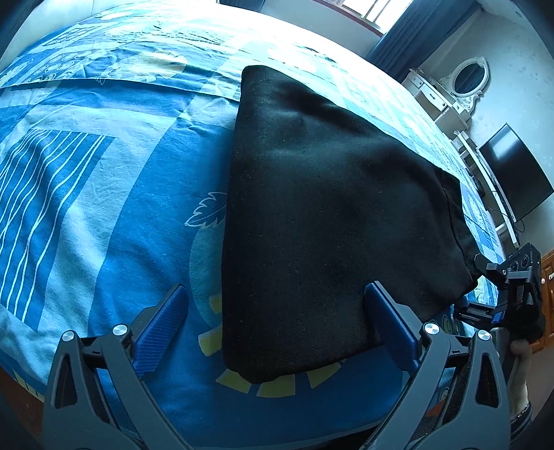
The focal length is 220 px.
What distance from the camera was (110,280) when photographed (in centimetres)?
8.9

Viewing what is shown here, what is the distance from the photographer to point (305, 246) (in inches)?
4.21

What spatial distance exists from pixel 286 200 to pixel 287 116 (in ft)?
0.266

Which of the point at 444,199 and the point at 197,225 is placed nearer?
the point at 197,225

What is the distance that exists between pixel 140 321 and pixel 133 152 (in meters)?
0.125

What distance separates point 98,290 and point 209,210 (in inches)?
3.43

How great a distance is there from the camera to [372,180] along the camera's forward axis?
15.3cm

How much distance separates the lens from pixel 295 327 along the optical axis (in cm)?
8.8

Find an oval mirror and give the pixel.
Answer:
[468, 80]

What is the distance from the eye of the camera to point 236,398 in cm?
8.6

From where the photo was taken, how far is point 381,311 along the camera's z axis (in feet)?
0.296

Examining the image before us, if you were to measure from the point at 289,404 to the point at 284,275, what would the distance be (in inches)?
3.19

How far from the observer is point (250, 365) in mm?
76

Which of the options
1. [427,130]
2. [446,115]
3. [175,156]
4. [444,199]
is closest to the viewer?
[175,156]

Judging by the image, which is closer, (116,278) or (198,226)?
(116,278)

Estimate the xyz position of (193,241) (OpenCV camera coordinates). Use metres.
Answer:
(-0.050, 0.010, 0.122)

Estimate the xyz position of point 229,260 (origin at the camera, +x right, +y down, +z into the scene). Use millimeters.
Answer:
(-22, 16, 97)

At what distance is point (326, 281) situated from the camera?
104 mm
